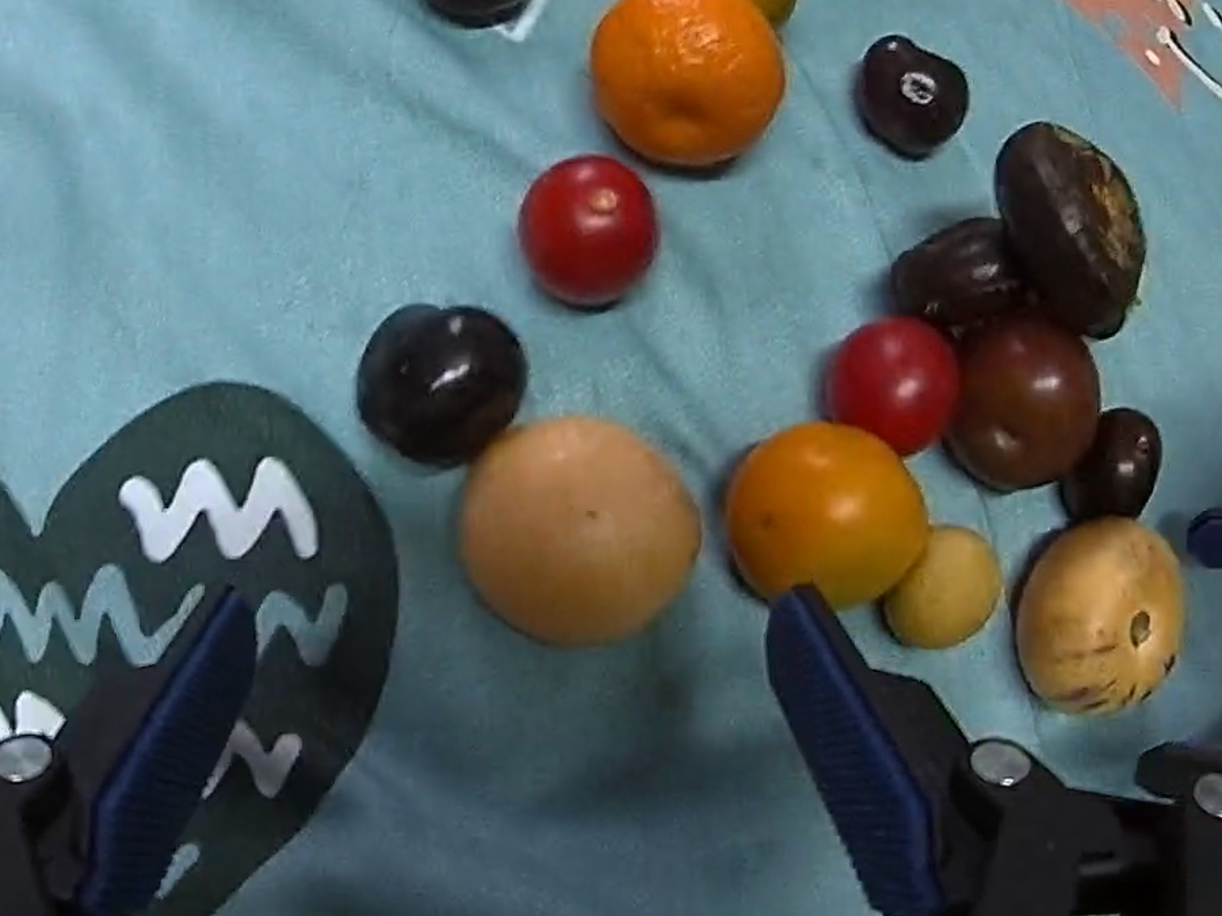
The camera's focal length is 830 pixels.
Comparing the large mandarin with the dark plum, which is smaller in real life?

The dark plum.

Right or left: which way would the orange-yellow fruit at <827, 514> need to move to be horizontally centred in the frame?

Left.

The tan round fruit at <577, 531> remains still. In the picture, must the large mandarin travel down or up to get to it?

Down.

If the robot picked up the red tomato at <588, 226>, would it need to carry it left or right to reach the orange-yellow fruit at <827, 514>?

Right.

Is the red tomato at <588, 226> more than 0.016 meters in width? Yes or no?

Yes.

